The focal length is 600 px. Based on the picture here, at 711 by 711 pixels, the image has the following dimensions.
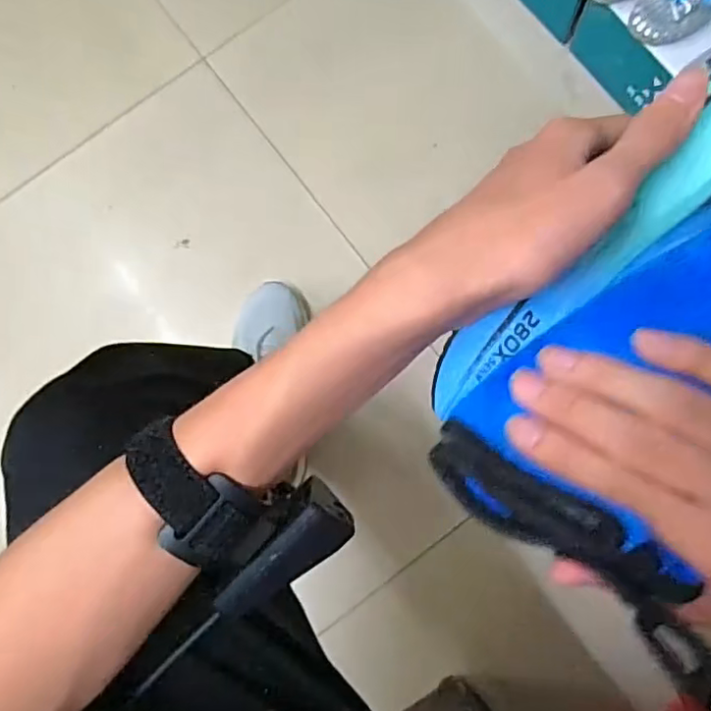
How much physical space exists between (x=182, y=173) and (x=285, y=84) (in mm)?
236

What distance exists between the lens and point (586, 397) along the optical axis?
22.8cm

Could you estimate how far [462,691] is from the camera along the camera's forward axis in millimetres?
722

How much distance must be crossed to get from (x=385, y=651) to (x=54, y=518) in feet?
2.224

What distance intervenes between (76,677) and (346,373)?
16.0 centimetres

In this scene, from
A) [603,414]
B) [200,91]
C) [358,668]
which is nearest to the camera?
[603,414]

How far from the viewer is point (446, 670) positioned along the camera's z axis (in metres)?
0.789

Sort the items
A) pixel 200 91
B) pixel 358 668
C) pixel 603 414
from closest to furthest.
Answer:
pixel 603 414
pixel 358 668
pixel 200 91

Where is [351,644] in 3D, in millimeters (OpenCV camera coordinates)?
(-4, 400, 816)

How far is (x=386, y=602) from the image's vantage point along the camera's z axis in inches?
32.40

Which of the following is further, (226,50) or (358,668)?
(226,50)

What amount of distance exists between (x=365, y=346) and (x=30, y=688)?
18.2cm

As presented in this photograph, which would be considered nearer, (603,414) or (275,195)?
(603,414)

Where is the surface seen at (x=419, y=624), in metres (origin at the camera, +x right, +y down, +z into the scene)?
(0.091, 0.372, 0.812)

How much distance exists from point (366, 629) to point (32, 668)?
66.2 centimetres

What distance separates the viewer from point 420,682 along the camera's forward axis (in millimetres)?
786

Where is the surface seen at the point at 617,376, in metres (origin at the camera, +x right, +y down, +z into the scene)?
(0.101, 0.009, 0.225)

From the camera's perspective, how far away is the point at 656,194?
0.836 ft

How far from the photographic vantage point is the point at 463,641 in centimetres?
79.9

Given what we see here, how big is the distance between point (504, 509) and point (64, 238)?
0.898 metres

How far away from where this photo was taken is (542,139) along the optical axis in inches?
10.50

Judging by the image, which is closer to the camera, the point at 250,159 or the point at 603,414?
the point at 603,414

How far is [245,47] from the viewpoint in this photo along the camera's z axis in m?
0.986
